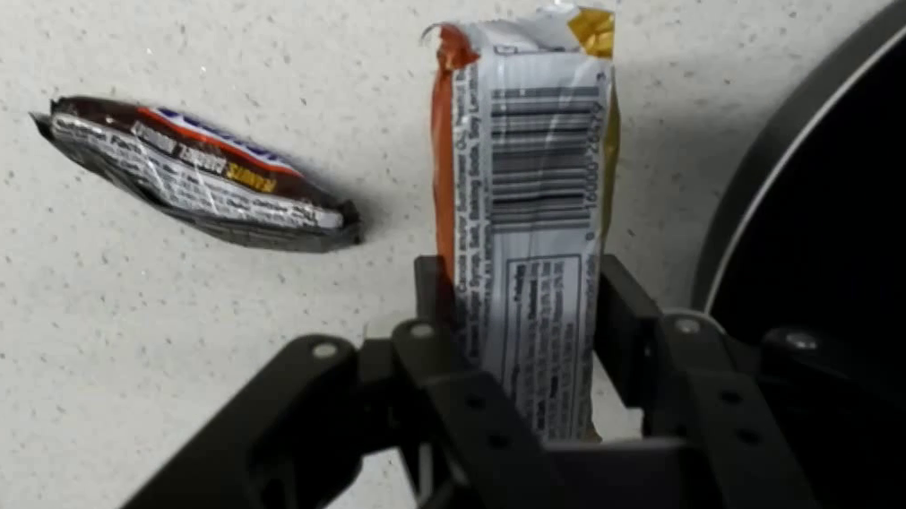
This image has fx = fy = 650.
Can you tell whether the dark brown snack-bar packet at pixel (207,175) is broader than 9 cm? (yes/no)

no

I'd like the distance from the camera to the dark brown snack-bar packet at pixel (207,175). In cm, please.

Approximately 24.4 cm.

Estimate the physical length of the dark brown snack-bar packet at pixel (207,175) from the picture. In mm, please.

It comes to about 121 mm.

